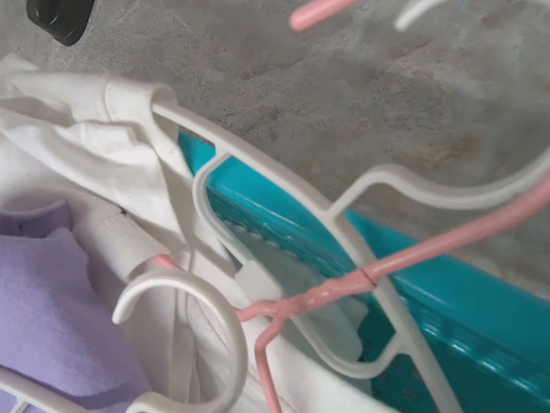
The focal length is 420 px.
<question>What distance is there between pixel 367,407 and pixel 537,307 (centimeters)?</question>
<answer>approximately 6.2 centimeters</answer>
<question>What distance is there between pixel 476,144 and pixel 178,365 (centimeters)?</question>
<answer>approximately 17.1 centimeters</answer>
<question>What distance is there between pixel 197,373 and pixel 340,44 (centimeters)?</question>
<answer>approximately 19.0 centimeters</answer>
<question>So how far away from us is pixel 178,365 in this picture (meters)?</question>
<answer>approximately 0.165 meters</answer>
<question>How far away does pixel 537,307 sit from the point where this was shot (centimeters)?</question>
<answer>approximately 11.6 centimeters</answer>
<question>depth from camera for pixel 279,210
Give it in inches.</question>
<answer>approximately 5.7 inches</answer>
